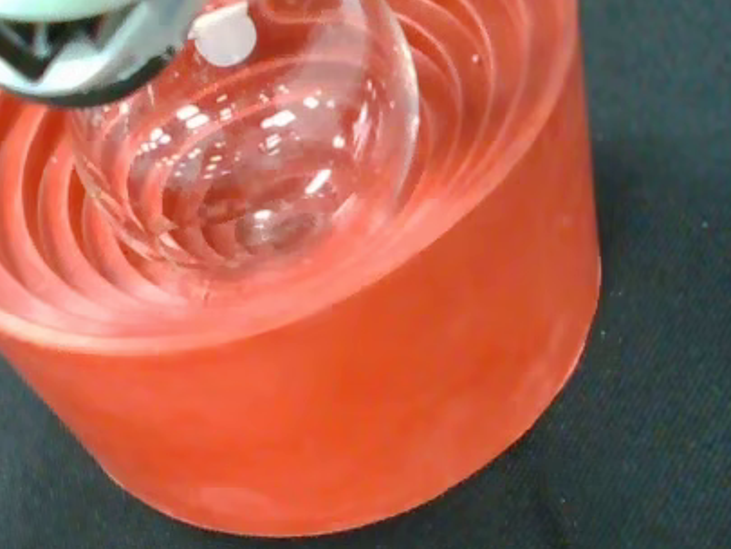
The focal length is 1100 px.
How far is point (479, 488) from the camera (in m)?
0.163
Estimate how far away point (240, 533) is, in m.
0.165
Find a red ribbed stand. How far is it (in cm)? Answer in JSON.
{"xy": [293, 347], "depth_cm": 12.7}
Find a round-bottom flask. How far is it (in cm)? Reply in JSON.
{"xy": [259, 130], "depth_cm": 14.7}
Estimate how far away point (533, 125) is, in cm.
12.9
